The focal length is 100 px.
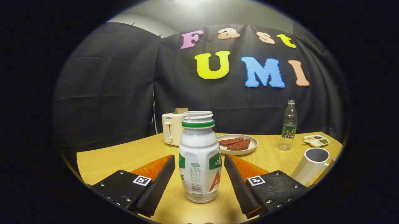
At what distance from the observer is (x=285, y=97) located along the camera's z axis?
545mm

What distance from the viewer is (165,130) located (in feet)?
1.281

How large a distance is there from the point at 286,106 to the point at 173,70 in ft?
3.214

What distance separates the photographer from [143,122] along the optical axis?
77.6 centimetres

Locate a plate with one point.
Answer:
[252,146]

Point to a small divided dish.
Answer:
(316, 141)

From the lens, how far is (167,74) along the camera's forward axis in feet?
2.597

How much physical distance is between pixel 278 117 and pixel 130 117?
3.628 ft

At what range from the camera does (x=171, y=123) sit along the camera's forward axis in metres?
0.383

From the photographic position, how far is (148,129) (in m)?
0.813

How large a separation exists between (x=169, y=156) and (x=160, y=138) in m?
0.419

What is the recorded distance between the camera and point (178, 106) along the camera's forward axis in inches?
31.79

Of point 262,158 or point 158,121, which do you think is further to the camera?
point 158,121

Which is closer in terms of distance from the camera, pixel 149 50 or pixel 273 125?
pixel 273 125

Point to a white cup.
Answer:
(312, 165)

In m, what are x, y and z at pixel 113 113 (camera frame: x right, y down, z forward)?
(-0.640, -0.024, 0.541)

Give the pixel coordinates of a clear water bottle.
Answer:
(288, 125)

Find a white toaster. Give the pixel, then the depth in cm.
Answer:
[172,132], 38.5 cm

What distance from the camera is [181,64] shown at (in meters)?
0.790

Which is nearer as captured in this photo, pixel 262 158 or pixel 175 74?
pixel 262 158

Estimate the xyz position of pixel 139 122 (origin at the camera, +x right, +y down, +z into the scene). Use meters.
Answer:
(-0.524, 0.062, 0.739)

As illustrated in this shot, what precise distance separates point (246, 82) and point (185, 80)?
1.554 feet

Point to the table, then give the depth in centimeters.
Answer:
[124,158], 22.7 centimeters
